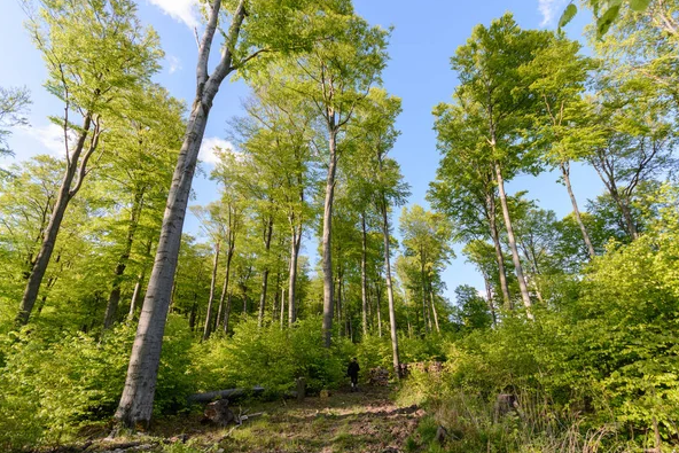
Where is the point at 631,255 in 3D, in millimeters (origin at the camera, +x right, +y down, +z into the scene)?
(5204, 508, 5487)

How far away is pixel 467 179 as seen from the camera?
593 inches

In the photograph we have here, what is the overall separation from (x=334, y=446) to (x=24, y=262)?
13.1 meters

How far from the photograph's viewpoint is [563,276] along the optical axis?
7.72 meters

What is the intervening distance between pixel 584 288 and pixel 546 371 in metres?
1.94

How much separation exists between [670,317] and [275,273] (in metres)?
17.2

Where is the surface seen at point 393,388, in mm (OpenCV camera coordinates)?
(2025, 6016, 11438)

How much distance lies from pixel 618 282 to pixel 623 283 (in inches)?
4.2

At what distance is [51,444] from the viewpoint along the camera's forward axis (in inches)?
176

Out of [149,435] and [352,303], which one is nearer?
[149,435]

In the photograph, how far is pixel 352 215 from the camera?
62.2 feet

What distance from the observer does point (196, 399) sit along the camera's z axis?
751 centimetres

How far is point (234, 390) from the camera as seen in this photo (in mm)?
8242

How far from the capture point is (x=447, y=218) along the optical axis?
18.1 meters

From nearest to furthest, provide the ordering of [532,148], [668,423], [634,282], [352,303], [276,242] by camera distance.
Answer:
[668,423] → [634,282] → [532,148] → [276,242] → [352,303]

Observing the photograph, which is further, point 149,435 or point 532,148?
point 532,148

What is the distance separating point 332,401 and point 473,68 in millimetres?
14133

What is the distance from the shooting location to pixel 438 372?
10.3 metres

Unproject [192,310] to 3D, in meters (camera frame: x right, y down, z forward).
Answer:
(-14.39, 8.15, 29.85)

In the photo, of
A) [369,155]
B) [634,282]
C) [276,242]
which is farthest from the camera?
[276,242]

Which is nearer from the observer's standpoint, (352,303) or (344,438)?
(344,438)

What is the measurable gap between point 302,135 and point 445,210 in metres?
8.57

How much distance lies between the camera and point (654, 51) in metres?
11.2
